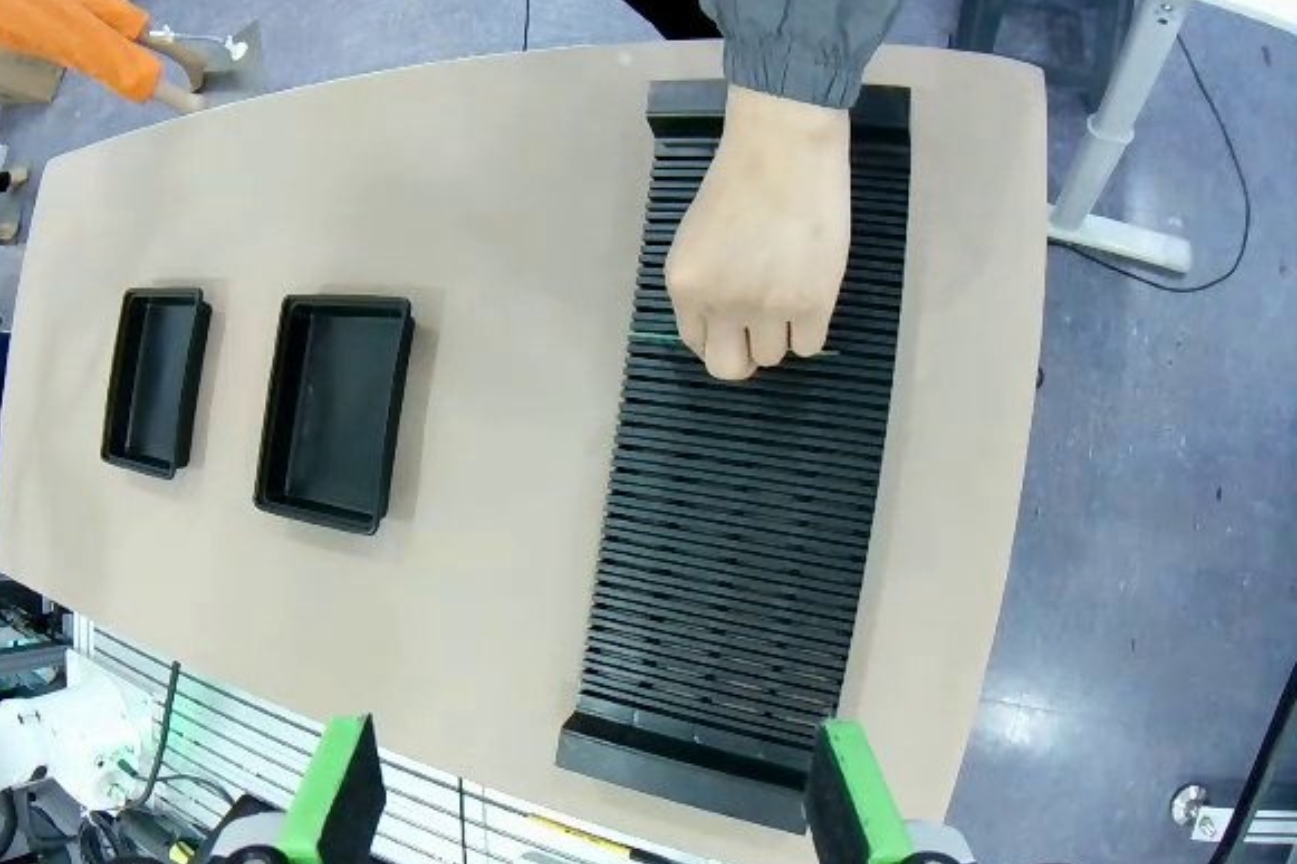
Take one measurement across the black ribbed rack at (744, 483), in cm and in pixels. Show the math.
Physical size ≈ 17.6 cm
Opposite edges: (619, 428), (880, 465)
Apparent size = √((880 - 619)² + (465 - 428)²) = 264 px
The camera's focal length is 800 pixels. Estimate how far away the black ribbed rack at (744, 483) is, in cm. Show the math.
Depth = focal length × physical size / apparent size = 800 × 17.6 / 264 = 53.3 cm
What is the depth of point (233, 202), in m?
0.719
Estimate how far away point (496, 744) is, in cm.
61.1
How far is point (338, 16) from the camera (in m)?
1.737
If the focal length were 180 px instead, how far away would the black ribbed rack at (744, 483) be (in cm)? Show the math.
Depth = focal length × physical size / apparent size = 180 × 17.6 / 264 = 12.0 cm
